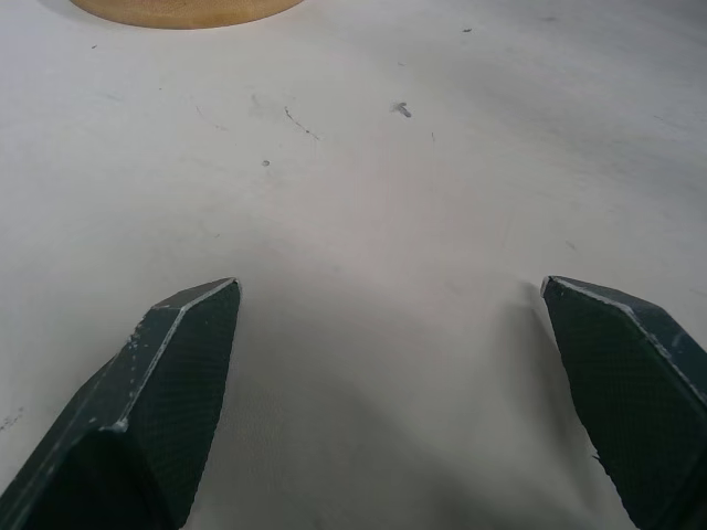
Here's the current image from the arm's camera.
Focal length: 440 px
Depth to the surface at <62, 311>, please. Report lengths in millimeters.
That's 102 mm.
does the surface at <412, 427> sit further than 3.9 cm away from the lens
Yes
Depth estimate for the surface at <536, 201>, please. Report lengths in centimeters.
Roughly 12.7 cm.
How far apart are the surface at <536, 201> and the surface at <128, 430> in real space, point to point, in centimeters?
I'd say 11.6 cm.
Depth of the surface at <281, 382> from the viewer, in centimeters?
I'd say 9.4 cm.
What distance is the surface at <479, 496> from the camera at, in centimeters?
Close to 8.2 cm.
